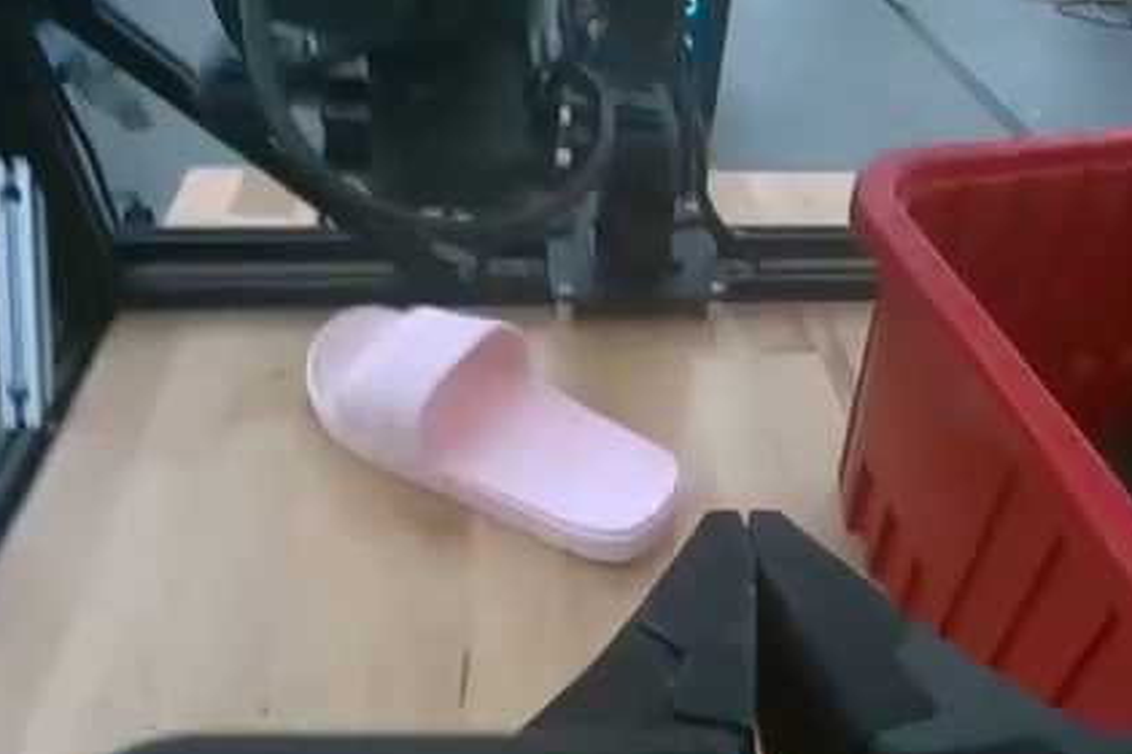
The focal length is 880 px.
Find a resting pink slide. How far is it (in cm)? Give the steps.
Position in the image: (432, 399)
Edge pixels: (460, 500), (527, 353)
Apparent span = √((527 - 460)² + (500 - 353)²) = 162 px
Physical span ≈ 9.5 cm
Distance from the camera = focal length · physical span / apparent span = 880 · 9.5 / 162 = 51.6 cm
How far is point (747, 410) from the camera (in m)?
0.564
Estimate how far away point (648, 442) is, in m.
0.496
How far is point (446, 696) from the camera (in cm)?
40.8
